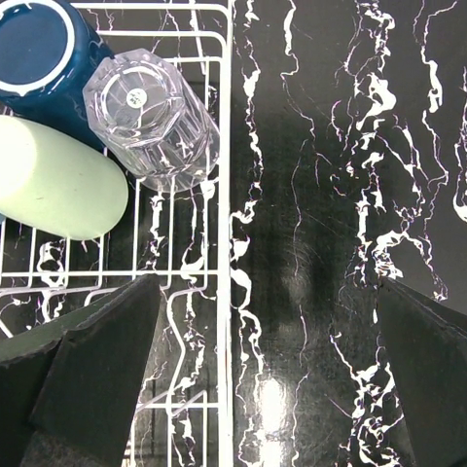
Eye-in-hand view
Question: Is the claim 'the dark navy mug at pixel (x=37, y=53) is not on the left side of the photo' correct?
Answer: no

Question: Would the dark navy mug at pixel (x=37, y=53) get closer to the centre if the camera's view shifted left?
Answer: yes

